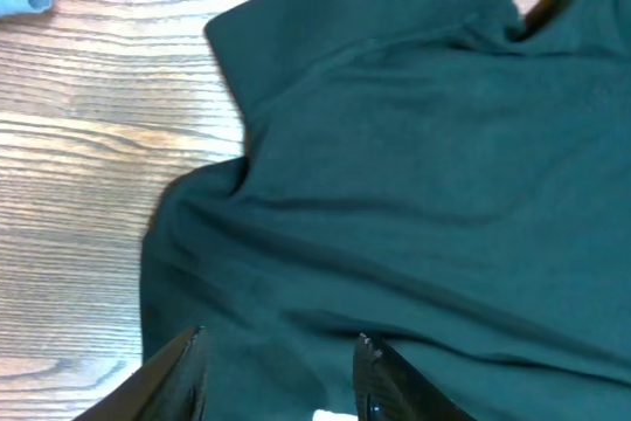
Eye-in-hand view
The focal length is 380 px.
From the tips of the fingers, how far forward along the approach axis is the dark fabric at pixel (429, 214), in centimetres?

16.5 cm

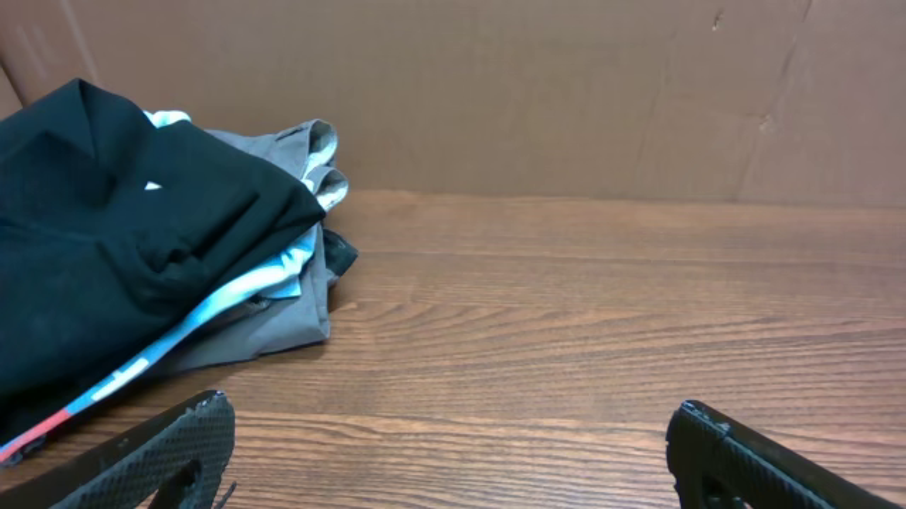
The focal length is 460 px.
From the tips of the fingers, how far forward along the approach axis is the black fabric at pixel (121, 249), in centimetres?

15.9 cm

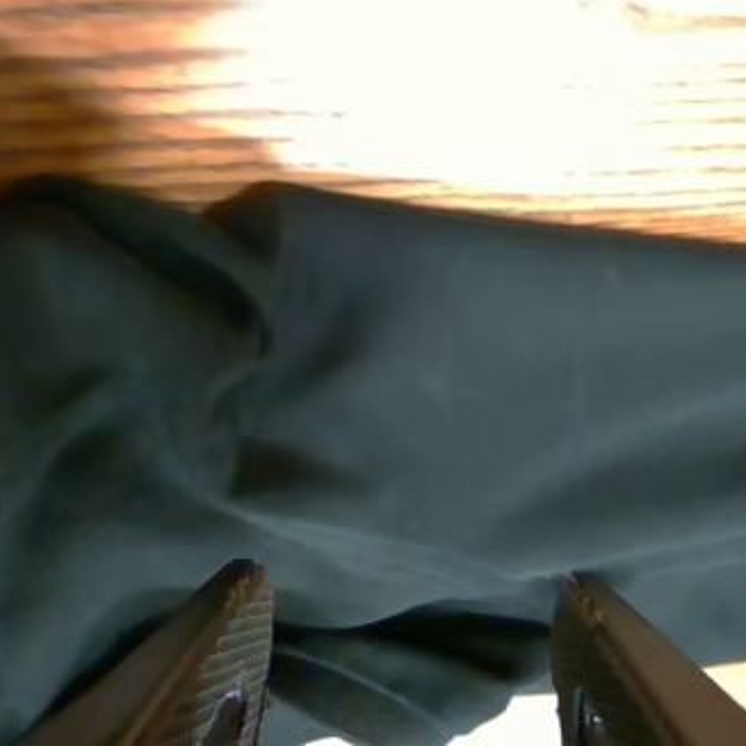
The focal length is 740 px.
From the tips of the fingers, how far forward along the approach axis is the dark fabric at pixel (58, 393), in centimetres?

8.0 cm

